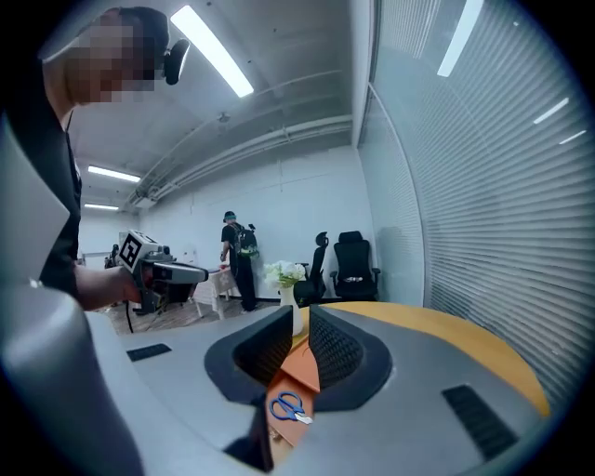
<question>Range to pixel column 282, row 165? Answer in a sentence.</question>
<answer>The z-distance from the camera to pixel column 282, row 165 is 241.6 cm.</answer>
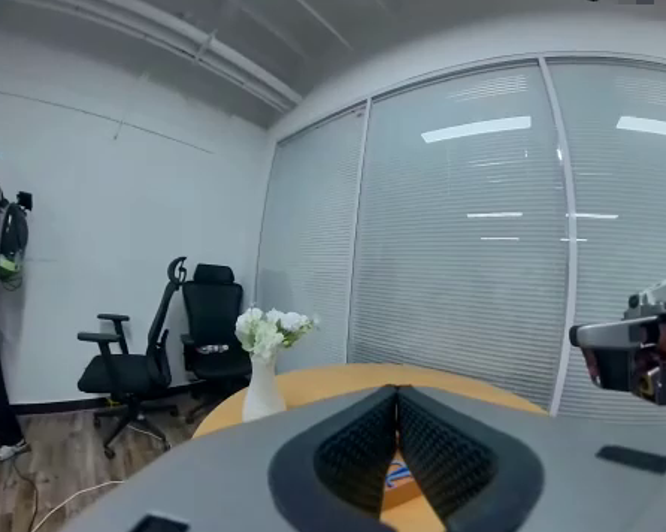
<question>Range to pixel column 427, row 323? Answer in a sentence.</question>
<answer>The z-distance from the camera to pixel column 427, row 323 is 98.1 cm.</answer>
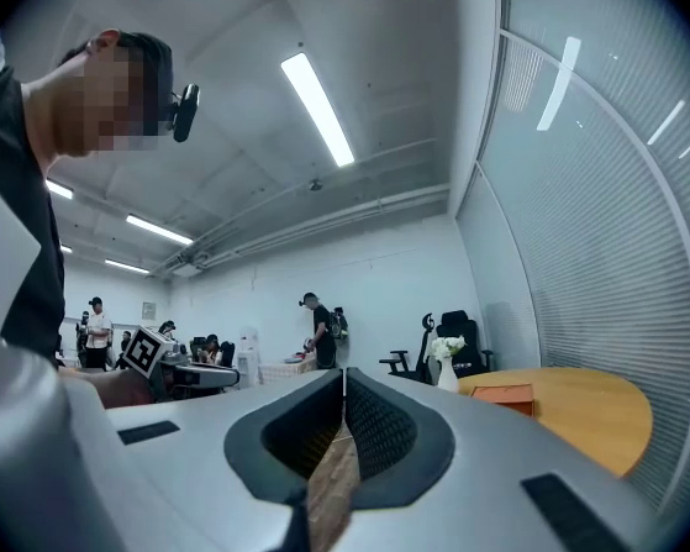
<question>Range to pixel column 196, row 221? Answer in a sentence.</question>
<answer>The z-distance from the camera to pixel column 196, row 221 is 349.7 cm.</answer>
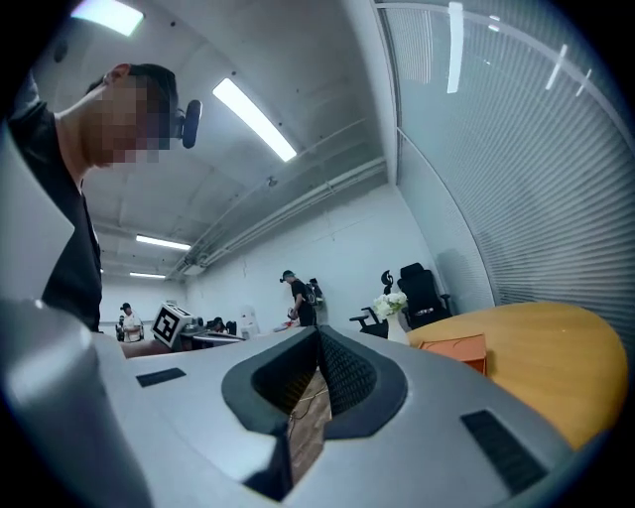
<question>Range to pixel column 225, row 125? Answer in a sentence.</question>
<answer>The z-distance from the camera to pixel column 225, row 125 is 167.5 cm.</answer>
